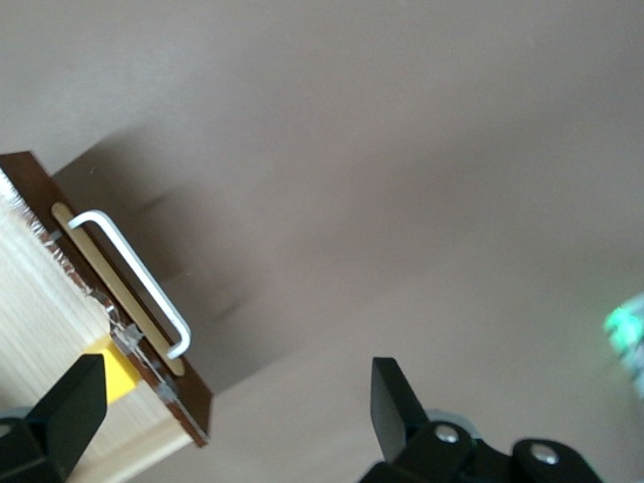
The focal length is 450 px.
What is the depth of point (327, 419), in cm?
61.9
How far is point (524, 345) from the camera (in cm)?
59.0
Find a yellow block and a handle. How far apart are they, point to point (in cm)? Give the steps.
Yellow block: at (123, 377), depth ≈ 42.8 cm
Handle: at (97, 216), depth ≈ 41.2 cm
Difference in the image plane ≈ 15.4 cm
Depth difference = 42.8 - 41.2 = 1.6 cm
Total distance = √(difference in the image plane² + depth difference²) = √(15.4² + 1.6²) = 15.5 cm
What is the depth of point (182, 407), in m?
0.415
